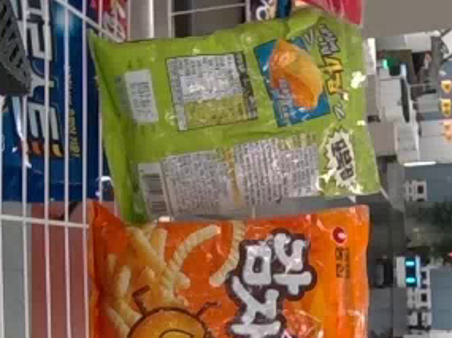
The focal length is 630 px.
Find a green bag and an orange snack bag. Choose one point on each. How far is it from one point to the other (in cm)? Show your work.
Green bag: pixel (235, 118), depth: about 50.2 cm
Orange snack bag: pixel (211, 308), depth: about 46.7 cm
Offset in the image plane: about 15.0 cm
Depth offset = 50.2 - 46.7 = 3.5 cm
Total distance = sqrt(offset in the image plane^2 + depth offset^2) = sqrt(15.0^2 + 3.5^2) = 15.4 cm
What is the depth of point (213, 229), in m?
0.478
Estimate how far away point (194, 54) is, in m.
0.486
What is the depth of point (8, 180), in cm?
49.7
